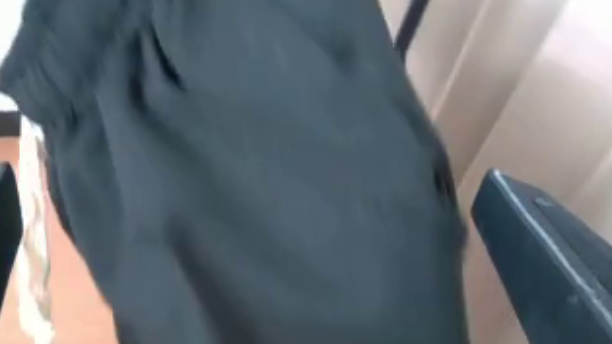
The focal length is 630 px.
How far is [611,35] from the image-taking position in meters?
0.750

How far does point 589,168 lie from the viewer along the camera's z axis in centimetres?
78.7

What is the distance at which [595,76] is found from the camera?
30.22 inches

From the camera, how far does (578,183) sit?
80.2 cm

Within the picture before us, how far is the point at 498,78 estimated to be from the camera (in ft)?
2.894

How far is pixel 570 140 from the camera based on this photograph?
2.632ft
